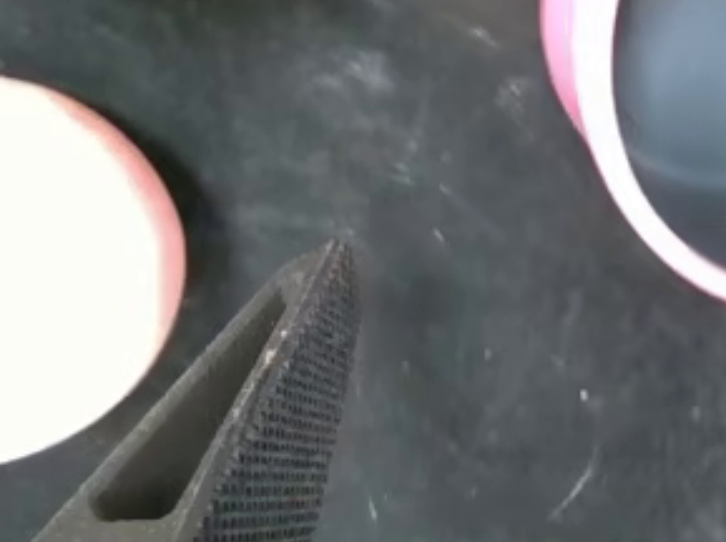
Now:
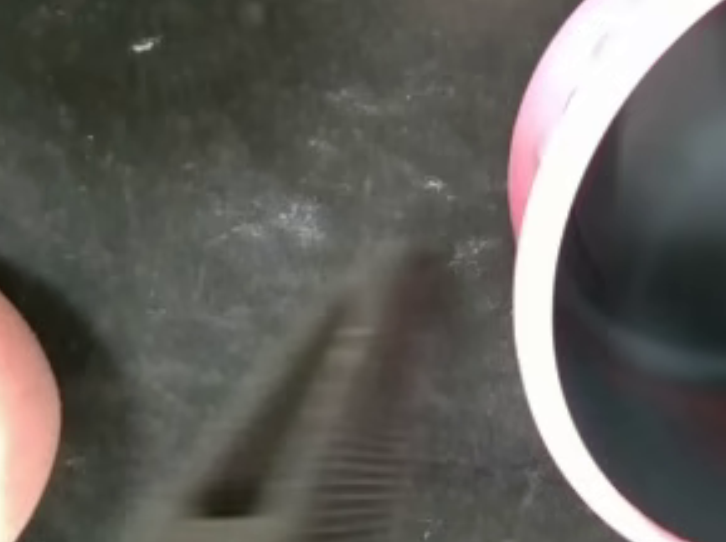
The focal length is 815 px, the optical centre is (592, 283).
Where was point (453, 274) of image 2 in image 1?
[501, 111]
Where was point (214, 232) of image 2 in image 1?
[299, 85]
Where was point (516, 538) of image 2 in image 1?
[562, 354]
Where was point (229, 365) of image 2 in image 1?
[313, 207]
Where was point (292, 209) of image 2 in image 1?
[364, 61]
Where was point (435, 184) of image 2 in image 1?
[479, 32]
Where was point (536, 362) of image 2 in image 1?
[598, 107]
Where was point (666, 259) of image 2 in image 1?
[675, 90]
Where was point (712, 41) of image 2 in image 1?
out of view
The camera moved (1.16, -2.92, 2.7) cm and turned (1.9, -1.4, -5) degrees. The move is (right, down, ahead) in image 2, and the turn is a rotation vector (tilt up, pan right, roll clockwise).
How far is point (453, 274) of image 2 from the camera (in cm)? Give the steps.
Match in image 1: (501, 111)
Lens distortion: small
Corrected for the turn = (501, 111) rotated by (-1.9, 1.4, 5) degrees = (536, 133)
Parallax in y = 133 - 274 = -141 px
Pixels from centre = 133 - 283 = -150 px
Depth = (focal length * move down - pixels from centre * move ahead) / parallax = (815 * (-2.92) - (-150) * 2.7) / (-141) = (-2379.8 - (-405)) / (-141) = -1974.8 / (-141) = 14.0 cm
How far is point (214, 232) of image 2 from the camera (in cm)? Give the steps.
Match in image 1: (299, 85)
Lens distortion: small
Corrected for the turn = (299, 85) rotated by (-1.9, 1.4, 5) degrees = (340, 91)
Parallax in y = 91 - 232 = -141 px
Pixels from centre = 91 - 283 = -192 px
Depth = (focal length * move down - pixels from centre * move ahead) / parallax = (815 * (-2.92) - (-192) * 2.7) / (-141) = (-2379.8 - (-518.4)) / (-141) = -1861.4 / (-141) = 13.2 cm
